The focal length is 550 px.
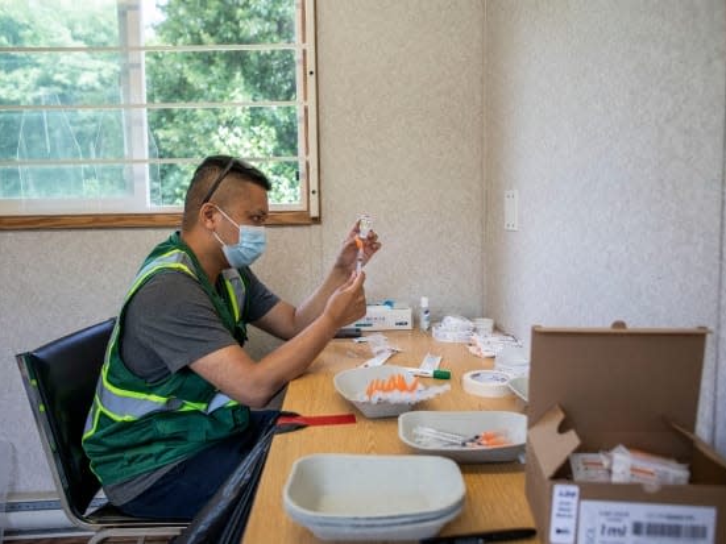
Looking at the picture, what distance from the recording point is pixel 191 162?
2094 mm

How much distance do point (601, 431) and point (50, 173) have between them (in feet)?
7.03

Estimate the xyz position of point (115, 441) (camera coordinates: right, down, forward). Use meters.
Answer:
(-0.59, 0.41, 1.31)

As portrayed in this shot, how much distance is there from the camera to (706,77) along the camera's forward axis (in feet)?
2.75

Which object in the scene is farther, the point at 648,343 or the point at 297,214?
the point at 297,214

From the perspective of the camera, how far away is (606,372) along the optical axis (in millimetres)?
698

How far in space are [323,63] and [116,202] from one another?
957mm

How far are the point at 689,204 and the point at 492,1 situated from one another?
1.45m

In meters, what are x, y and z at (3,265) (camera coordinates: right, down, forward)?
(-1.37, -0.03, 2.08)

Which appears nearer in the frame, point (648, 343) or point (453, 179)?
point (648, 343)

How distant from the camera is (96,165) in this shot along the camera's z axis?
210 cm

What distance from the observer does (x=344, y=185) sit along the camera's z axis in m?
2.13

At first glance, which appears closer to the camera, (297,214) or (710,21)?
(710,21)

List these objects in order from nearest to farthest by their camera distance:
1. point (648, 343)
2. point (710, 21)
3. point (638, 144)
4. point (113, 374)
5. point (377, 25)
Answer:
point (648, 343) < point (710, 21) < point (638, 144) < point (113, 374) < point (377, 25)

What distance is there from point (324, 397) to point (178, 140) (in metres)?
1.30

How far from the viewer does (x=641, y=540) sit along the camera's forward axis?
0.59m

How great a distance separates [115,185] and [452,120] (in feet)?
4.38

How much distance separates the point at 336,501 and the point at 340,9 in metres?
1.84

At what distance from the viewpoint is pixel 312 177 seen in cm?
210

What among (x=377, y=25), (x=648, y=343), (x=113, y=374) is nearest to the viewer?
(x=648, y=343)

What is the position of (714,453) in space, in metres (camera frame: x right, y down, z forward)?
(0.41, 0.21, 0.64)

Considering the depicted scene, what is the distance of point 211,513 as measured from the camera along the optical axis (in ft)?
3.33

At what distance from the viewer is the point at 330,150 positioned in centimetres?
212
